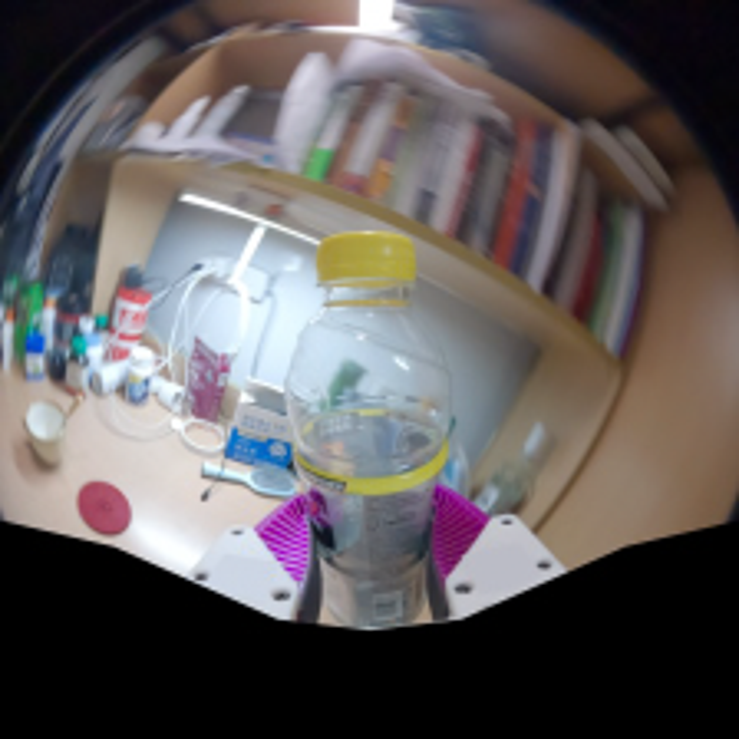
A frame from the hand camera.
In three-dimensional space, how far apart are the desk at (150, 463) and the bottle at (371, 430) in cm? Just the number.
47.1

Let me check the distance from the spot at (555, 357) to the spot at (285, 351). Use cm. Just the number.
65.0

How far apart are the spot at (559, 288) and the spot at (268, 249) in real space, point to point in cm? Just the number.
64.8

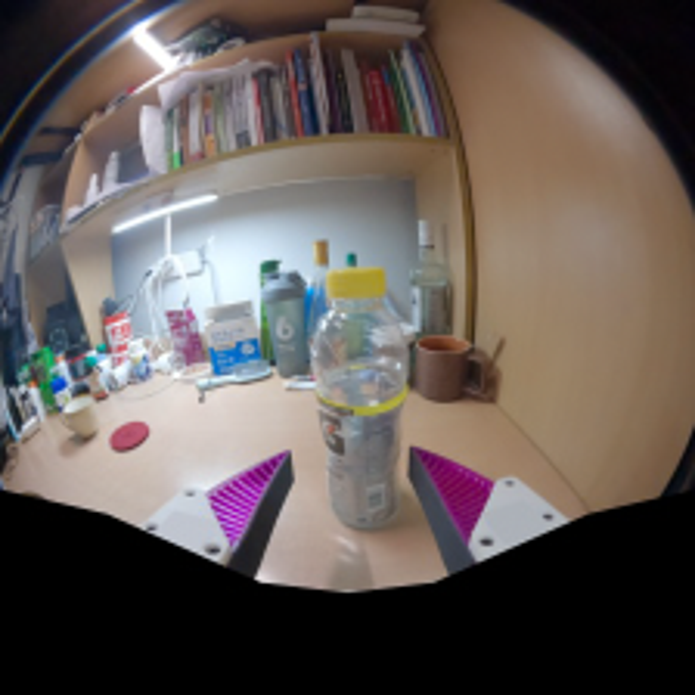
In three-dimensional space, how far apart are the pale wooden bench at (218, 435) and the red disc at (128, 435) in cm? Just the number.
19.1

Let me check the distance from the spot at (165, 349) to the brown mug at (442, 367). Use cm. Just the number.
75.4

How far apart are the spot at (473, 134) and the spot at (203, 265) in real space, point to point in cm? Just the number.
83.6

